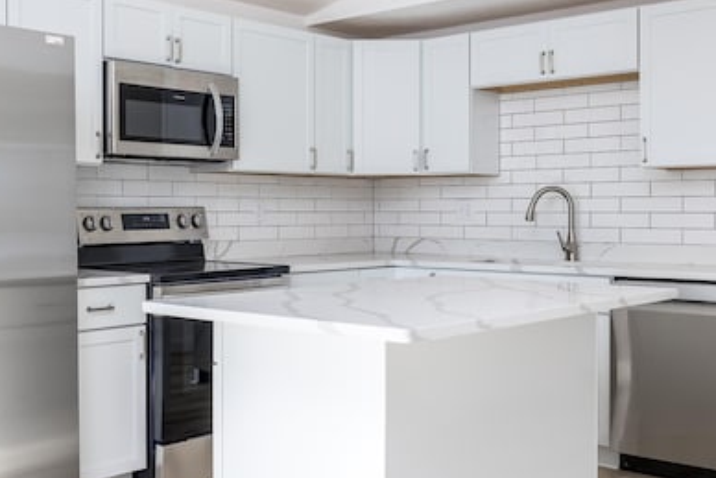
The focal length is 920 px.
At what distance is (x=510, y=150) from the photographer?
5069 mm

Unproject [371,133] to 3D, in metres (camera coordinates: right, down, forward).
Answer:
(0.07, -0.57, 4.99)

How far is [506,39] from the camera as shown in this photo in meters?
4.69

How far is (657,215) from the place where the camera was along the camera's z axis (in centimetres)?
458

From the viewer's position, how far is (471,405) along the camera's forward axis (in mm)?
2558

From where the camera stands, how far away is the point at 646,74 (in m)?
4.25

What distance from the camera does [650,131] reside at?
425 cm

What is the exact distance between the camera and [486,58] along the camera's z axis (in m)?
4.78

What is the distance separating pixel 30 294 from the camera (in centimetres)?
294

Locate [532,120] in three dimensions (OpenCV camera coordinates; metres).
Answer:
(0.92, -0.63, 4.98)

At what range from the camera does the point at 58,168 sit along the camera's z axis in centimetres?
300

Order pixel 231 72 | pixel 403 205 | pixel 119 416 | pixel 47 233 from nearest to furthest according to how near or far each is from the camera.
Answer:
pixel 47 233
pixel 119 416
pixel 231 72
pixel 403 205

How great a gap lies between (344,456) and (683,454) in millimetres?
2115

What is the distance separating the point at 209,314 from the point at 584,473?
1.51m

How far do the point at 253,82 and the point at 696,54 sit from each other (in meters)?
1.98

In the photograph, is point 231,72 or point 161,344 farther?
point 231,72

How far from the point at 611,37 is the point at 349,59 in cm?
136

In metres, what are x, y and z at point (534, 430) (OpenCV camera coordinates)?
(0.52, 0.57, 2.83)

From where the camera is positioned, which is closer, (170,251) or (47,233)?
(47,233)

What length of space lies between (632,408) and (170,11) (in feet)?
8.58

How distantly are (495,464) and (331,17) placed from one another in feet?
9.69

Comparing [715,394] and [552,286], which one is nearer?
[552,286]

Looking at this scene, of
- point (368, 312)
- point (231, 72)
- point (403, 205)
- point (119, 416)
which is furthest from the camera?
point (403, 205)
